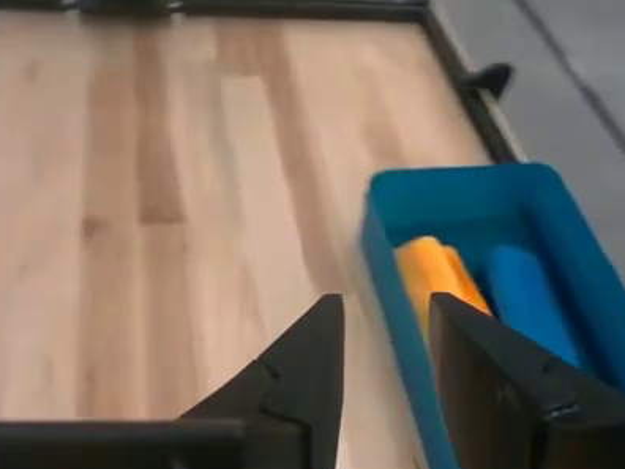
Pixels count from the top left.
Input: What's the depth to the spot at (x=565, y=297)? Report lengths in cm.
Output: 44
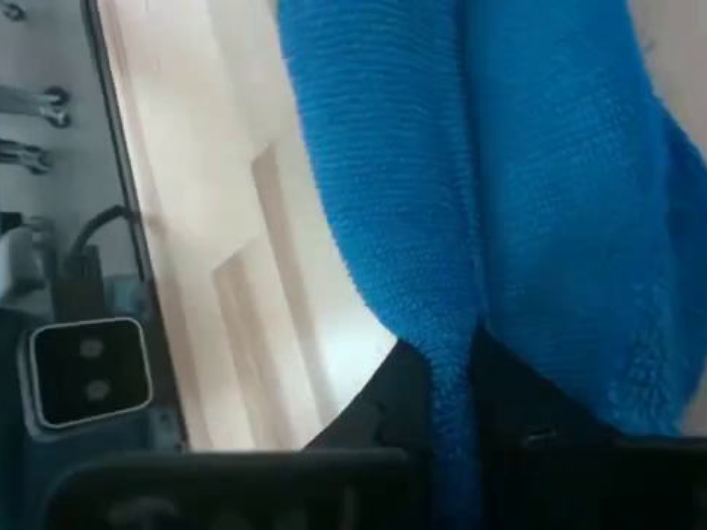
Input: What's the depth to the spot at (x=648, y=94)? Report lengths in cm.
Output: 8
